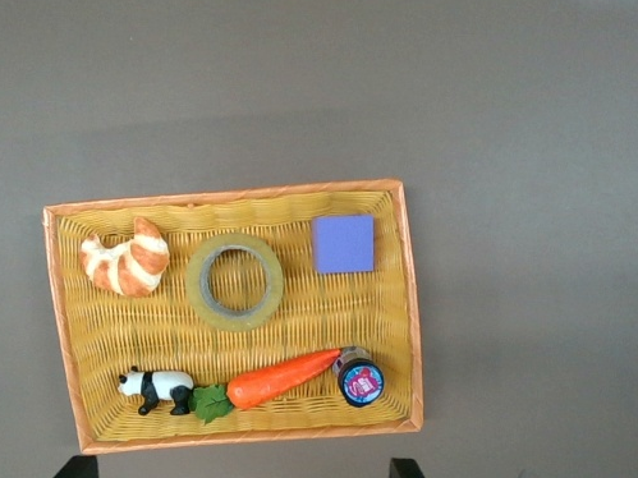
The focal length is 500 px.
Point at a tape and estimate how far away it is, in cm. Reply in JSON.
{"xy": [226, 320], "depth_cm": 56.4}
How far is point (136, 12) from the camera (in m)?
0.58
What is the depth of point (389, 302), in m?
0.58
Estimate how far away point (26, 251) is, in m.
0.60
